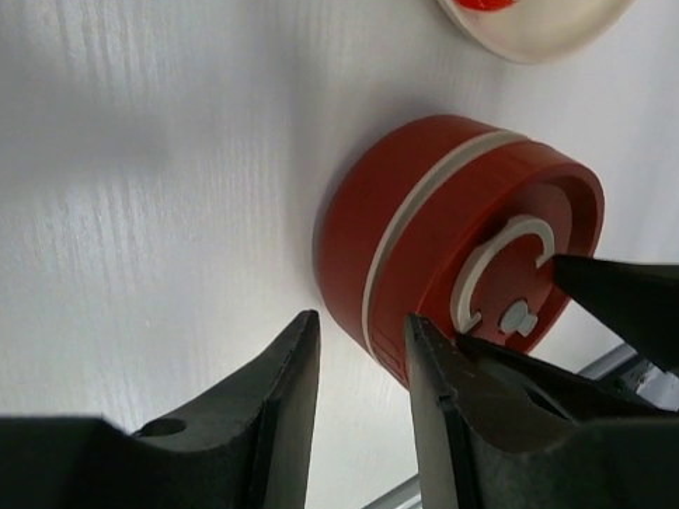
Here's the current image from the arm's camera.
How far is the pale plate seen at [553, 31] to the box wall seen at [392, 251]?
It's about 5.7 inches.
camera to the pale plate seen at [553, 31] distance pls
Depth: 9.9 inches.
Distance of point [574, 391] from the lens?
About 6.7 inches.
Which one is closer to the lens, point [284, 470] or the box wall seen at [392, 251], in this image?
Should be point [284, 470].
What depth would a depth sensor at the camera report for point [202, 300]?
The depth is 8.3 inches.
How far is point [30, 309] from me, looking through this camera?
Approximately 6.8 inches.
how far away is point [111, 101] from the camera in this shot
Maybe 6.3 inches.
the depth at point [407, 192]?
I'd estimate 7.7 inches.
